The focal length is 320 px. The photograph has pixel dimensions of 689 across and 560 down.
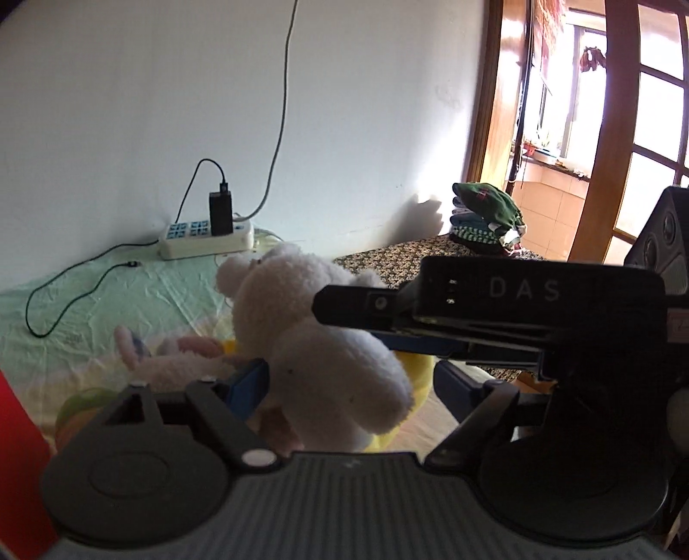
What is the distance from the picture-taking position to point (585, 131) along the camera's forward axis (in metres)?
1.645

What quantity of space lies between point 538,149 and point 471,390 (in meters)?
2.017

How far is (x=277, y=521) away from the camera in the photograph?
42mm

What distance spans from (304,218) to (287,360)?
68.4 cm

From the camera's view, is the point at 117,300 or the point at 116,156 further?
the point at 116,156

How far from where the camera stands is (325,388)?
127mm

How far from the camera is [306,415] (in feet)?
0.427

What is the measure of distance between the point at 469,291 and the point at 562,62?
2.384 meters

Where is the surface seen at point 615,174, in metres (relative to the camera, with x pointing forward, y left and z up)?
(0.854, -0.974, 0.421)

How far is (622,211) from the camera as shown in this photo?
2.920 feet

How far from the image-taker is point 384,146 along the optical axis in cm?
85.4

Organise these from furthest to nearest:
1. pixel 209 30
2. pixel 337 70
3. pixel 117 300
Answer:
pixel 337 70
pixel 209 30
pixel 117 300

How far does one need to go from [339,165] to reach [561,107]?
203.8 cm

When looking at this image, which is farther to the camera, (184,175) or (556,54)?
(556,54)

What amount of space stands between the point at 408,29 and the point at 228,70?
558 mm

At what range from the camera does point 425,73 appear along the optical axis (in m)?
0.824

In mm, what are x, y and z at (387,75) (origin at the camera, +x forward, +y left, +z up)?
(739, -87, 580)

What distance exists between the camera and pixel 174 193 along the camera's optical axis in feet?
1.733

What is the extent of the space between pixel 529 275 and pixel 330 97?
2.450ft

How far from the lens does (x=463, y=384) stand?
11.1cm

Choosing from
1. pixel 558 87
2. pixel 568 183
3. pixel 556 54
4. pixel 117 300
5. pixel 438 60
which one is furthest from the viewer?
pixel 568 183

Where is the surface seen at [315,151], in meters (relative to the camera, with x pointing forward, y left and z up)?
(0.714, 0.096, 0.321)
